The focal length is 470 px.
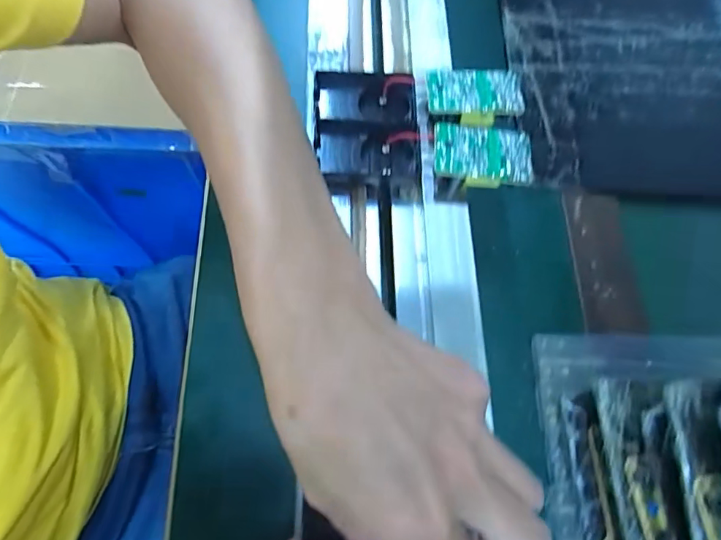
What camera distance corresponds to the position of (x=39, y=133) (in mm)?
419

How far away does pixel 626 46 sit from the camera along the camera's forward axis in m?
0.46

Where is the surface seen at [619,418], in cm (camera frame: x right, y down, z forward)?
(15.8, 9.1, 28.9)

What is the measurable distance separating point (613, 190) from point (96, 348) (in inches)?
19.05

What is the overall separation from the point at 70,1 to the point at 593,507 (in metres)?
0.40

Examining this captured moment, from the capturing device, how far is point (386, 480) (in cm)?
17.2

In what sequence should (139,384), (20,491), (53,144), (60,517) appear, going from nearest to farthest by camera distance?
(20,491), (60,517), (53,144), (139,384)

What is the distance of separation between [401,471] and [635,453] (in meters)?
0.19

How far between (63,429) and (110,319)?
0.13 meters

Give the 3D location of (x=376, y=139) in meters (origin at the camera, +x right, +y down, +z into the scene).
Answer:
(0.011, -0.092, 0.332)

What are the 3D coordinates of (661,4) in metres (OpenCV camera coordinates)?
(0.299, -0.264, 0.469)

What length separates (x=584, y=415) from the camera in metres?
0.31

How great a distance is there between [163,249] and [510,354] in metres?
0.49

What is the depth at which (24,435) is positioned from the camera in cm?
34.7

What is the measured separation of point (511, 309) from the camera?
35.3 centimetres

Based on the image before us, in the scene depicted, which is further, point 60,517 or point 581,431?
point 60,517

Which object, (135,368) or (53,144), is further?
(135,368)

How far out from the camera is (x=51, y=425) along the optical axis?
14.61 inches

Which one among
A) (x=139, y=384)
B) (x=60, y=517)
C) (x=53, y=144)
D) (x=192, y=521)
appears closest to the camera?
(x=192, y=521)

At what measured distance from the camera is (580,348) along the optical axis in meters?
0.34

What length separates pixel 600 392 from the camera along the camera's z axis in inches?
11.49

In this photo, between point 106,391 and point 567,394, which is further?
point 106,391

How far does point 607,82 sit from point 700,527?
1.208 ft
